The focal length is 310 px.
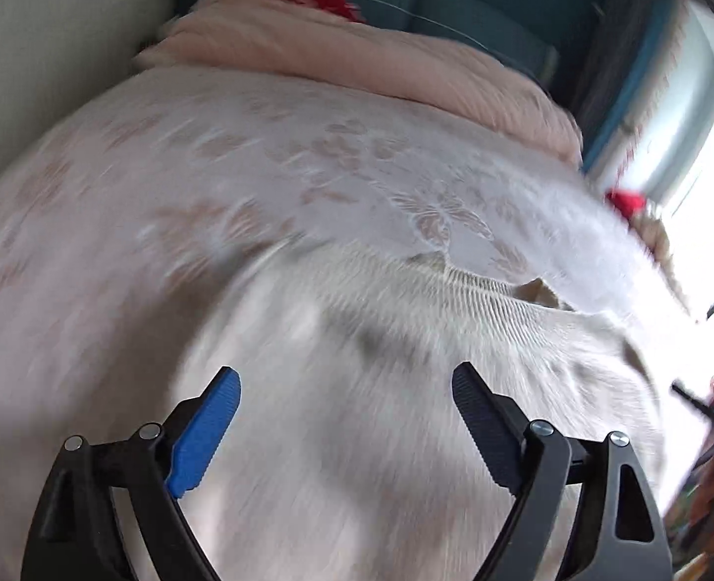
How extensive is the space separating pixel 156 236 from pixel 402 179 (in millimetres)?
305

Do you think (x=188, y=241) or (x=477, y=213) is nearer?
(x=188, y=241)

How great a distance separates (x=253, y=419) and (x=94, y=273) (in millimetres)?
172

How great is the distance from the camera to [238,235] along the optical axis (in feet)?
0.787

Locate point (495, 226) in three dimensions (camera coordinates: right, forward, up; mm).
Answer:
(195, 389, 88)

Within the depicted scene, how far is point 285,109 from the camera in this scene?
0.448 m

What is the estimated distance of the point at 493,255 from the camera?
0.342m

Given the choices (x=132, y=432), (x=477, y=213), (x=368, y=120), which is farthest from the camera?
(x=368, y=120)

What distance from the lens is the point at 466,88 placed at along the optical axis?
0.807 m

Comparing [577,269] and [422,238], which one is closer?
[422,238]

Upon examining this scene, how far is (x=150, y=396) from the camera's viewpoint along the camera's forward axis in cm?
14.1

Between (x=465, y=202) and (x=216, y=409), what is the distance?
40.7cm

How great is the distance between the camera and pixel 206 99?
41.5 cm

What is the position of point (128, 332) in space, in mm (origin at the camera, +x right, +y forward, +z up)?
(-152, 160, -29)

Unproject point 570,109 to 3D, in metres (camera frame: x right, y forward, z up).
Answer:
(1.443, 1.389, 1.186)

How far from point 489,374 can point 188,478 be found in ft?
0.735

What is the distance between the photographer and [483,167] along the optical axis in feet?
1.768

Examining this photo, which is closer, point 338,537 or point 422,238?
point 338,537

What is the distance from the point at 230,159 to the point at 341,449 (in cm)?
31.6

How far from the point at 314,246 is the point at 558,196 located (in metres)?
0.710

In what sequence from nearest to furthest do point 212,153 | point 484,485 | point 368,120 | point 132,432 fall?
point 132,432 → point 484,485 → point 212,153 → point 368,120

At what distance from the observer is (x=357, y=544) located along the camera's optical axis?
0.126 m

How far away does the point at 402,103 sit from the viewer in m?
0.689
